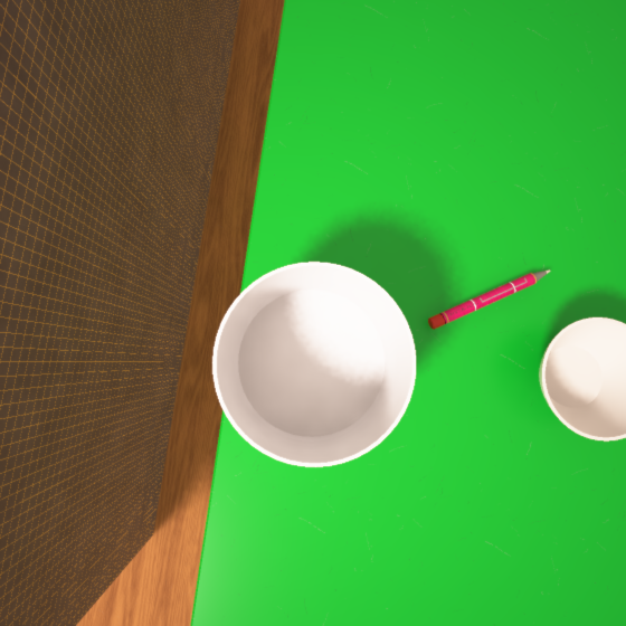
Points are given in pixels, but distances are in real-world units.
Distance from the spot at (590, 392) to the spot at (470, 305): 12.9 centimeters
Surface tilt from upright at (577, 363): 90 deg
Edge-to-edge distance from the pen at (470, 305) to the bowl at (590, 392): 5.0 centimeters
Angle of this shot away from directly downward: 6 deg
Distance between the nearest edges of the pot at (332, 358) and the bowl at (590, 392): 11.2 centimeters
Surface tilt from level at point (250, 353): 0 deg
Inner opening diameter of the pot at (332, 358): 13.2 centimeters
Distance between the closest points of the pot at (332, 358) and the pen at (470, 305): 4.3 centimeters
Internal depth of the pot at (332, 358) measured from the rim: 9.0 centimeters
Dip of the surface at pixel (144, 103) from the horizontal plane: 90 deg
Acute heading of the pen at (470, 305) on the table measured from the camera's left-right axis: 24 deg
